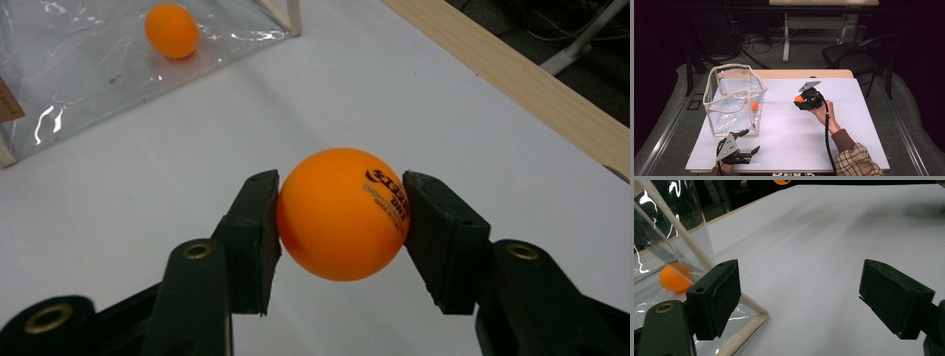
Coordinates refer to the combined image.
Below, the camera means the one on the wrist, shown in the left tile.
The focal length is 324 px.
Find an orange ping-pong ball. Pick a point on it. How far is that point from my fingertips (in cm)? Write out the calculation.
Where the fingertips would meet: at (340, 196), depth ≈ 11.2 cm
Orange ping-pong ball: at (342, 214), depth ≈ 7.0 cm
Ahead = object depth - fingertip depth = 7.0 - 11.2 = -4.2 cm
Right of the fingertips ≈ -0.3 cm
Down from the fingertips ≈ 0.1 cm
Distance = √(ahead² + right² + down²) = √((-4.2)² + (-0.3)² + 0.1²) = 4.2 cm
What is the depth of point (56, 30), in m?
0.276
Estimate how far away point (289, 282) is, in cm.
19.3
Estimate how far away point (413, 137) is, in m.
0.254
